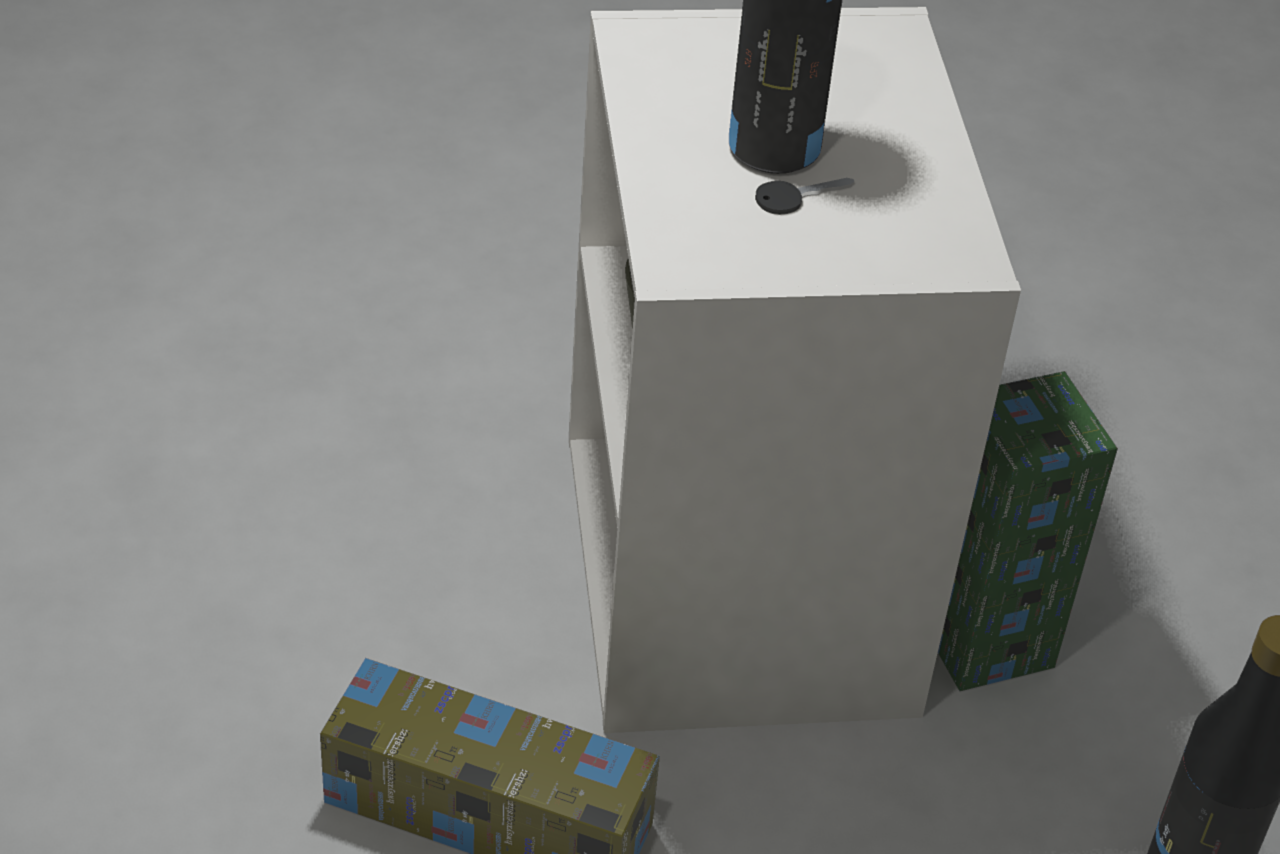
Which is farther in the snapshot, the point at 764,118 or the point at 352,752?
the point at 352,752

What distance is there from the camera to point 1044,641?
4.961ft

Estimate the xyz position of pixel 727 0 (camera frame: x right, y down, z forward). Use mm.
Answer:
(78, -380, 2071)

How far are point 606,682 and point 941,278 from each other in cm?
36.1

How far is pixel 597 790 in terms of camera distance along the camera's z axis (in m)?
1.360

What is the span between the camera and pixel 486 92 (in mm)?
1953

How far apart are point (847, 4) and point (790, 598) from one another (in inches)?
32.76

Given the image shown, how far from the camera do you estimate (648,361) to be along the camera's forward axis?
4.113 feet

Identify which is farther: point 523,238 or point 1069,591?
point 523,238

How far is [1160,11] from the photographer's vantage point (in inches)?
82.64

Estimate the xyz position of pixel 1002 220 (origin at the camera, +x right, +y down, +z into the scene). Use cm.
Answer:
(29.2, -16.6, 187.2)

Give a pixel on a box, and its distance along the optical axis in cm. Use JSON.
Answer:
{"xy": [1026, 532], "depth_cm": 142.2}

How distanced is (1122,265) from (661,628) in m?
0.618

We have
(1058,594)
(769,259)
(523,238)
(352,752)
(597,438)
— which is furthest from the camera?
(523,238)

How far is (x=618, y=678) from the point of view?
4.729 feet

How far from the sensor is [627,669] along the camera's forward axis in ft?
4.711

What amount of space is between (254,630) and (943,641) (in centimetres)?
45.1

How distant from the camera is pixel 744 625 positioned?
141.8cm
